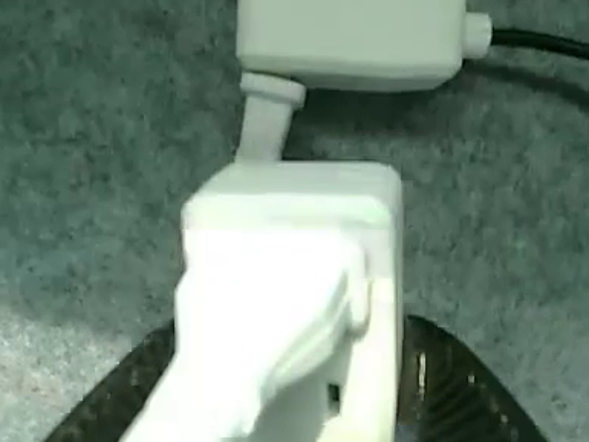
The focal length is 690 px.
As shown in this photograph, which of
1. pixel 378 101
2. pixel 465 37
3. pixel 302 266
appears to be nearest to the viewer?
pixel 302 266

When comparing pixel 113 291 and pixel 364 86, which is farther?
pixel 113 291

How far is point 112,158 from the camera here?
0.170 metres

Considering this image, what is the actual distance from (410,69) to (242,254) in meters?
0.056

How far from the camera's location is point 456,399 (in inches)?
4.23

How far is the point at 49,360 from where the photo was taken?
17.3 cm

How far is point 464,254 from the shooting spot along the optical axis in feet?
0.553

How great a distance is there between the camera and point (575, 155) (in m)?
0.167

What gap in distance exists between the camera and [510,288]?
16.8 cm

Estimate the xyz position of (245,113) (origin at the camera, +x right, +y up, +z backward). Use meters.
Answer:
(-0.010, 0.023, -0.147)

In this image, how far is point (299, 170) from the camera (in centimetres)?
12.6

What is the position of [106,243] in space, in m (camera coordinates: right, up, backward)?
(-0.046, -0.006, -0.171)

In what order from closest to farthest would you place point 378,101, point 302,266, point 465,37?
point 302,266, point 465,37, point 378,101

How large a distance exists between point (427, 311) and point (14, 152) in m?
0.108

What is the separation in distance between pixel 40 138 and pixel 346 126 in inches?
2.92

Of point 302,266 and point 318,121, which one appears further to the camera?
point 318,121

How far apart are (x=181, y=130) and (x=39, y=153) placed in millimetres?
35

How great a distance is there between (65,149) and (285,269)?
8.6 centimetres

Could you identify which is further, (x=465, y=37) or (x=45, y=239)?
(x=45, y=239)

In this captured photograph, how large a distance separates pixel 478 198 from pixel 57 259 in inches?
4.09

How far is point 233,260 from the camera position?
0.112 meters

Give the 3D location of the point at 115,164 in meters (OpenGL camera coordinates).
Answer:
(-0.043, 0.014, -0.171)

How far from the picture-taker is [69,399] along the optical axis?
17.3 cm
